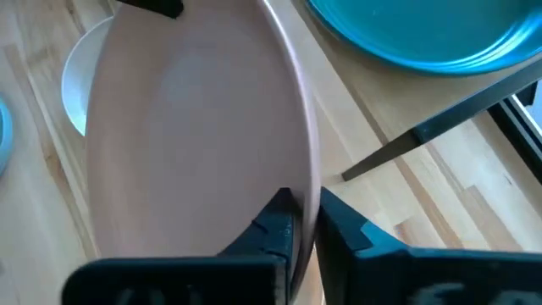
What depth does the camera see the spot at (437, 221) at in centimeters? Reply in plain English.
It's about 31.6 centimetres away.

depth from camera for the spot at (208, 250)
[centimeters] Reply in plain English.
Its depth is about 13.7 centimetres.

Of the spot at (233, 78) and the spot at (184, 180), which sits deeper in the scene? Reply in plain English.
the spot at (184, 180)

how far away is the spot at (204, 201) from the camera in this shot
[centimeters] Reply in plain English.
Depth: 14.4 centimetres.

